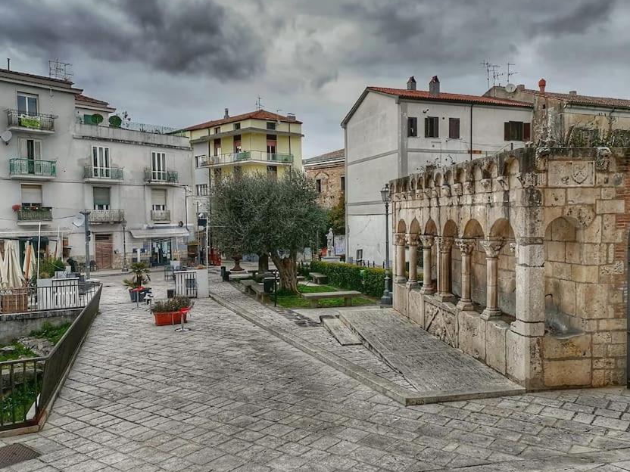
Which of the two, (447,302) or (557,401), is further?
(447,302)

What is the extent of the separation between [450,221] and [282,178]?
13.1m

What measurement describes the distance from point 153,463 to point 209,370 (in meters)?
4.19

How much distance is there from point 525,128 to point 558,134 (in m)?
24.1

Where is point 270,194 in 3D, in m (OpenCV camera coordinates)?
(-1.89, -1.76, 21.09)

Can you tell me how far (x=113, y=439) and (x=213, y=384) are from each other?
2.57 metres

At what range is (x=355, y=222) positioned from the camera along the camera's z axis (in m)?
32.7

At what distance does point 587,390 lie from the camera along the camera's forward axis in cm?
841

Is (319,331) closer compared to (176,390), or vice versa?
(176,390)

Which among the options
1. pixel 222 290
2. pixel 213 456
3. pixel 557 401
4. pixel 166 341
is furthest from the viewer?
pixel 222 290

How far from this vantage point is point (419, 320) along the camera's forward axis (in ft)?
43.0

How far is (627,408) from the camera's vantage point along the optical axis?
7557 mm

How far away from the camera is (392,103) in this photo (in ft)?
92.8

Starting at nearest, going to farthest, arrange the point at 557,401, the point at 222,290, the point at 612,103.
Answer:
the point at 557,401 → the point at 222,290 → the point at 612,103

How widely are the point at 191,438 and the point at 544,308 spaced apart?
19.9ft

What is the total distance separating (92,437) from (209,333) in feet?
23.2

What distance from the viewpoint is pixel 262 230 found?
20411mm

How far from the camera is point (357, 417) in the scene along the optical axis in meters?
7.54

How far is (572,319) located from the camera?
8941 millimetres

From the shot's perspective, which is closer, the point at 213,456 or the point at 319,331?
the point at 213,456

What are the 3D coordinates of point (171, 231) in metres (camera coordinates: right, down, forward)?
(-10.84, -0.31, 37.24)

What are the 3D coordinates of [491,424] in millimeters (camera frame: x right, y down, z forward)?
(2513, 2698, 7094)

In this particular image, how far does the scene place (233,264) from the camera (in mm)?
40036
